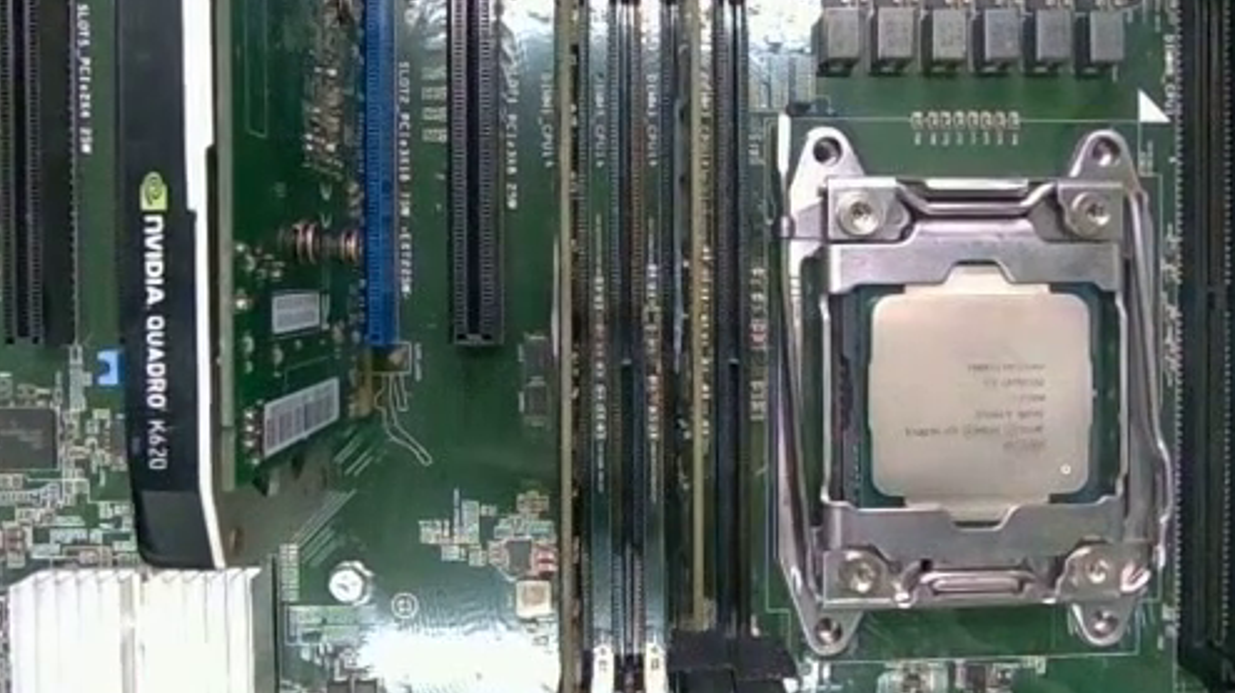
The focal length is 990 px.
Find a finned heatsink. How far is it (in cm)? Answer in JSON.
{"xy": [133, 679], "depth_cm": 18.0}
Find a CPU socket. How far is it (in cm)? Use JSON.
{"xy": [981, 397], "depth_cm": 18.9}
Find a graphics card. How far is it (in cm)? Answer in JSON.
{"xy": [165, 185], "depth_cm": 12.0}
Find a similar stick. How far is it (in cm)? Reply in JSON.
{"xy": [567, 310], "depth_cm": 18.2}
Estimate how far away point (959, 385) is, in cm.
18.9
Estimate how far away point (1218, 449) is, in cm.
19.7
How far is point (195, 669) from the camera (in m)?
0.181
